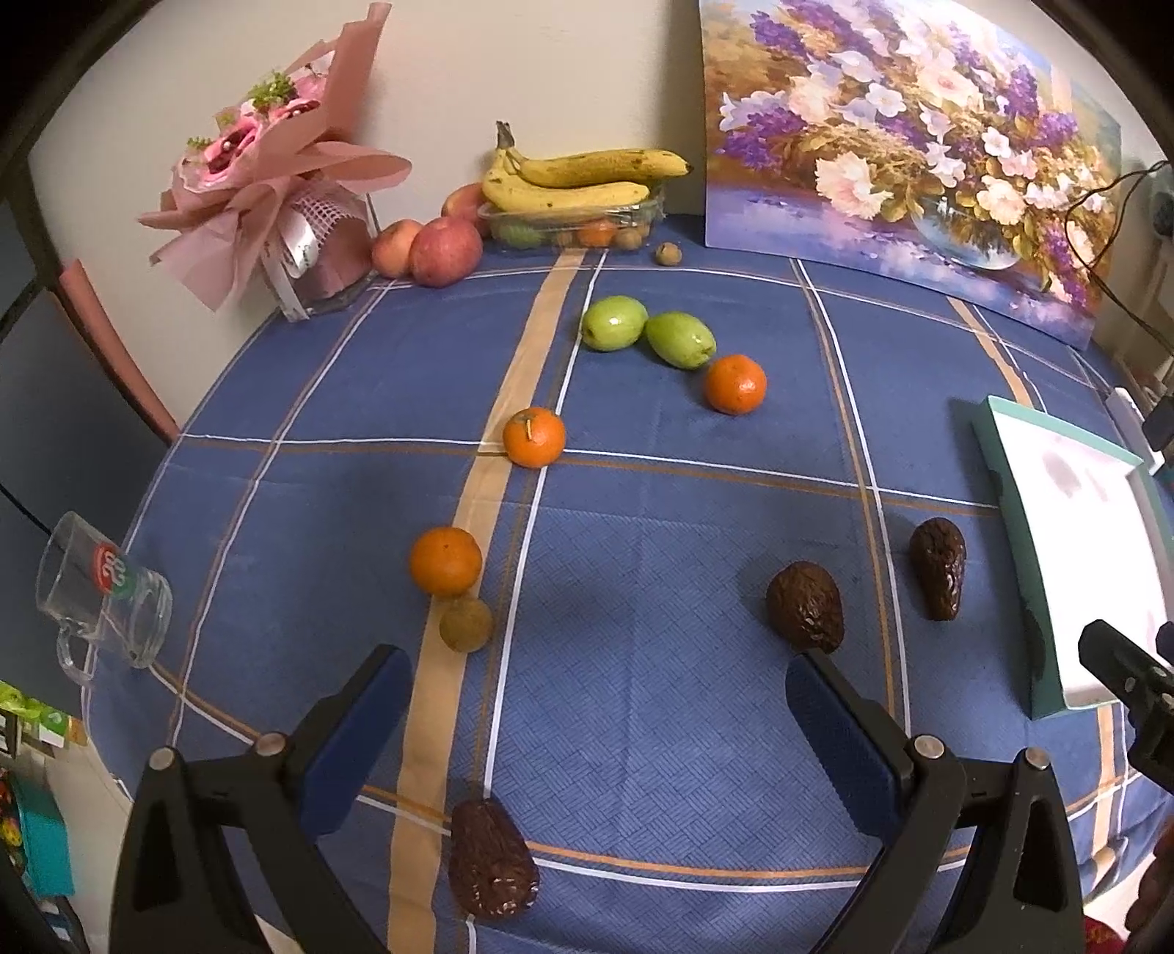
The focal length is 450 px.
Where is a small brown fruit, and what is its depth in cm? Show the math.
Position in the image: (464, 622)
Edges: (457, 596), (474, 652)
Size in pixels = √((474 − 457)² + (652 − 596)²) = 59 px
Physical size ≈ 2.7 cm
Distance = focal length × physical size / size in pixels = 450 × 2.7 / 59 = 20.6 cm
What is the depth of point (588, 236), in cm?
40.1
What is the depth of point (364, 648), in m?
0.213
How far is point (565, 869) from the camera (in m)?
0.151
